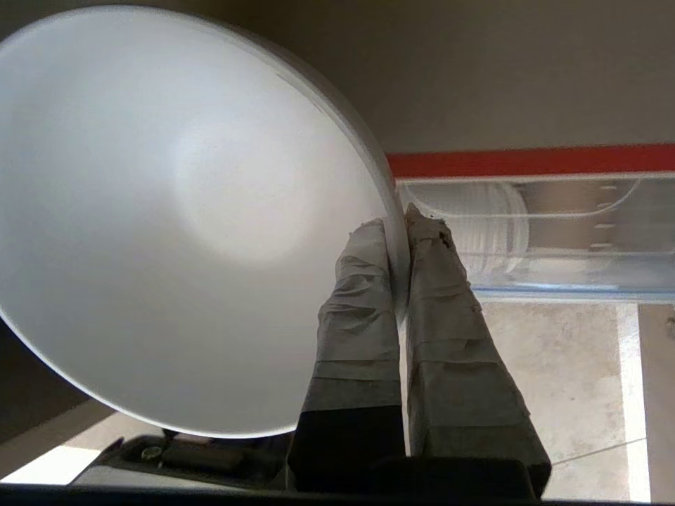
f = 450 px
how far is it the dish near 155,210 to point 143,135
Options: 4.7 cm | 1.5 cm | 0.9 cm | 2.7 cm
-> 2.7 cm
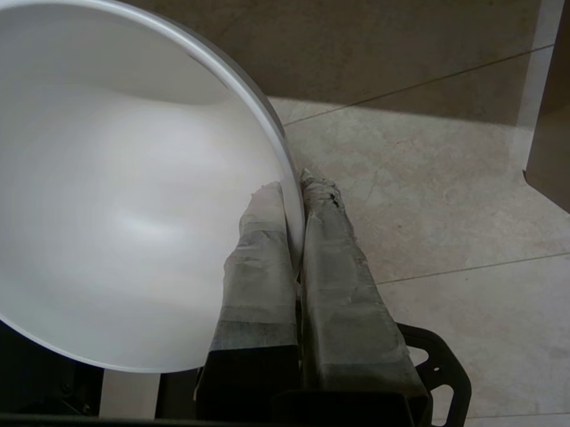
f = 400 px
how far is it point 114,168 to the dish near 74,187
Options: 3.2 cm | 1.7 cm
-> 1.7 cm
